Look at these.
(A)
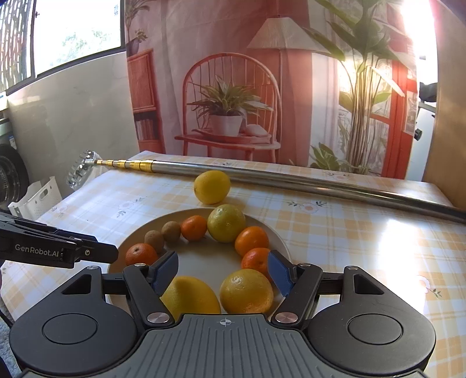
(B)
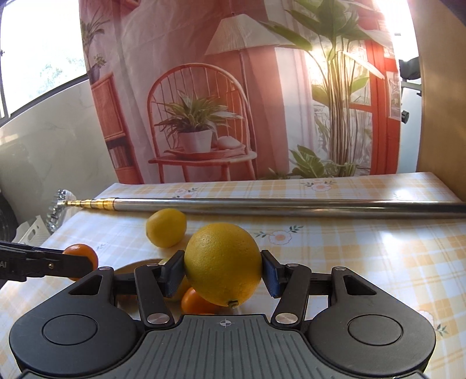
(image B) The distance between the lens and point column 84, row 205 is 19.3 in.
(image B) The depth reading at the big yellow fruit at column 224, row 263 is 4.5 in.
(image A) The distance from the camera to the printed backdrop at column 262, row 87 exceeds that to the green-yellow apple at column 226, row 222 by 16.8 in.
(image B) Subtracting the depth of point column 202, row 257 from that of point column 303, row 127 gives 19.7 in.
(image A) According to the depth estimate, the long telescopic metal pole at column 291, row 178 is 14.7 in from the camera.
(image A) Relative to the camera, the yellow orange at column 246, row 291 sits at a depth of 6.4 in.
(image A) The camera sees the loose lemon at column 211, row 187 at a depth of 13.3 in.
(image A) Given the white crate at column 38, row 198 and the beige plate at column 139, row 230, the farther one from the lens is the white crate.
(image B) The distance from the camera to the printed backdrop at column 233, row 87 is 24.6 in.
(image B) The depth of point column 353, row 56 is 16.9 in.
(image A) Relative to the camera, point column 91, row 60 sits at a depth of 35.6 in.
